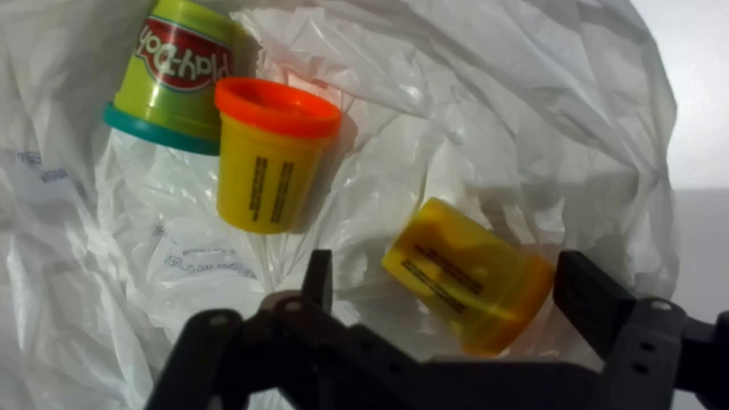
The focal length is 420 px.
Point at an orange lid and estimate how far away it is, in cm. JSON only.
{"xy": [271, 98], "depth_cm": 17.7}
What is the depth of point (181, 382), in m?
0.09
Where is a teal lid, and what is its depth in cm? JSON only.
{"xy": [148, 131], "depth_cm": 16.3}
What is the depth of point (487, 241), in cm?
16.0
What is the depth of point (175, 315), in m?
0.23
